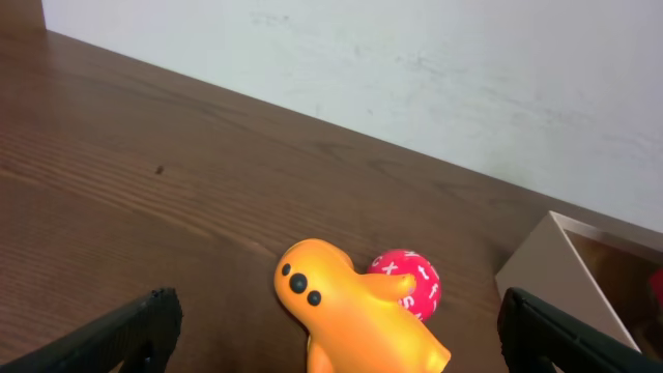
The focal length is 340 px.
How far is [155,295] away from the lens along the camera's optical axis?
8.7 cm

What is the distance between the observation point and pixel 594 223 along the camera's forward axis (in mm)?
600

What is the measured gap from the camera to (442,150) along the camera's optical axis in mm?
613

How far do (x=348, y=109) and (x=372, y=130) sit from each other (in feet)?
0.19

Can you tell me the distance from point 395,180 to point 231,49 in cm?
34.4

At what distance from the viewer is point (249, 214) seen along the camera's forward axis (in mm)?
352

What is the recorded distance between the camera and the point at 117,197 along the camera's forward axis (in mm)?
316

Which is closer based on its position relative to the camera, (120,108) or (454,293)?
(454,293)

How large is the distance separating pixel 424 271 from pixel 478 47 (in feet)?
1.31

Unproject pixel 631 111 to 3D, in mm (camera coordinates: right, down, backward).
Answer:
(482, -124, -540)

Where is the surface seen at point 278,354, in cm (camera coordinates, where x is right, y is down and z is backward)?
(-4.0, 12.1, -24.1)

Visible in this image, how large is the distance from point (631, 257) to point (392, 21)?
422 mm

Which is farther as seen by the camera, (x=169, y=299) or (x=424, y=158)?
(x=424, y=158)

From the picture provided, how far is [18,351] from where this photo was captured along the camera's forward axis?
0.20 metres

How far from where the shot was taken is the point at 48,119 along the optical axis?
37.9 cm

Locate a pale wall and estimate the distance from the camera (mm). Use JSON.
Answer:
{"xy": [415, 84], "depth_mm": 552}

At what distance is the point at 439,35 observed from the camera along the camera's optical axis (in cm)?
50.8

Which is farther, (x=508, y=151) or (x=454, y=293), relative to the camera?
(x=508, y=151)
